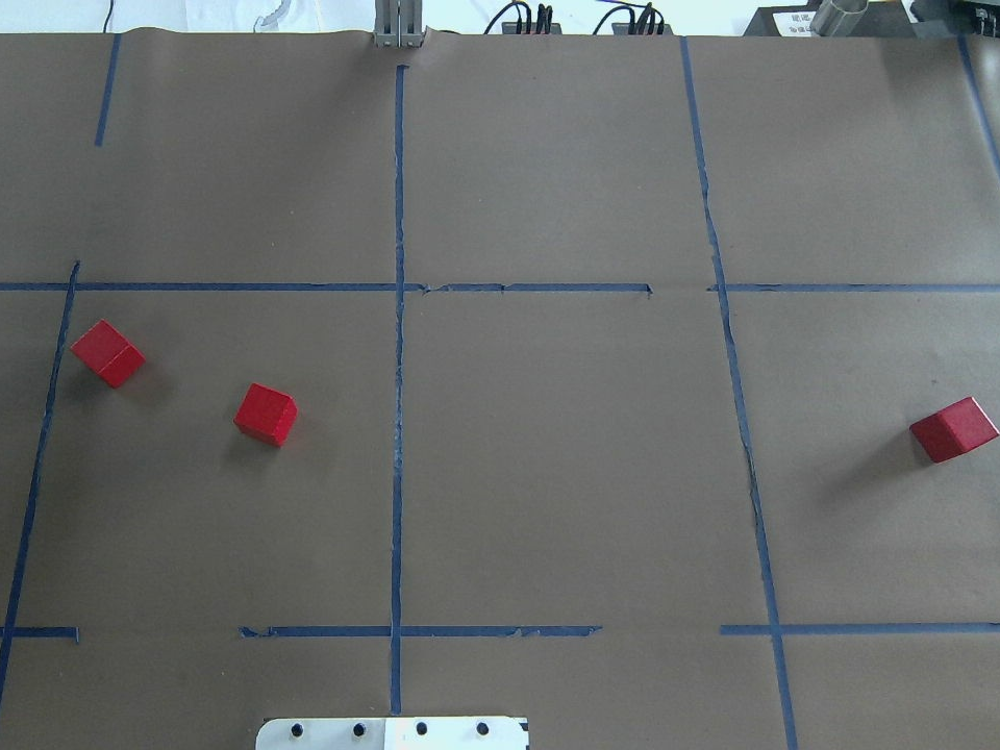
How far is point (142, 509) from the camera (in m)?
0.800
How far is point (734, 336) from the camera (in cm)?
88.3
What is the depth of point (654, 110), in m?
0.994
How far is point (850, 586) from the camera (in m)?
0.780
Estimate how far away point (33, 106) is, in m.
0.990
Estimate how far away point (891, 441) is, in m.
0.832
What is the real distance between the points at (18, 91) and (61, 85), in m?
0.057
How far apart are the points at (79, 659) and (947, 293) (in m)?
1.084
